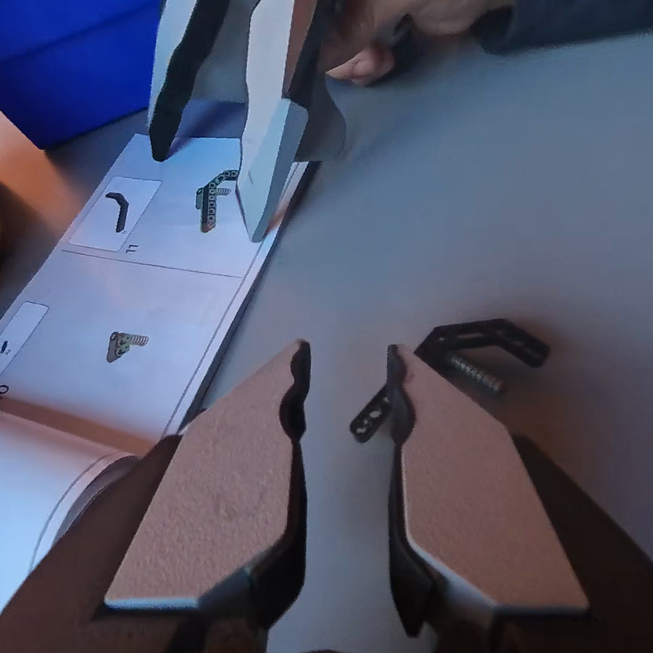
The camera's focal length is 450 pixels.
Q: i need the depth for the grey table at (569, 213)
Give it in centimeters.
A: About 21.0 centimeters.
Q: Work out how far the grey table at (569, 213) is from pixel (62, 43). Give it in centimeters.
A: About 29.2 centimeters.
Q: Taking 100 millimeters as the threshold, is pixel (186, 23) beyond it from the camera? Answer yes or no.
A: Yes.
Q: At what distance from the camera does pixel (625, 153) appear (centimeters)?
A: About 22.2 centimeters.
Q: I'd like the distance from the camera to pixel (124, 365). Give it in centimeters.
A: About 21.3 centimeters.
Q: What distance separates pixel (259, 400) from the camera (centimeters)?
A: About 10.4 centimeters.
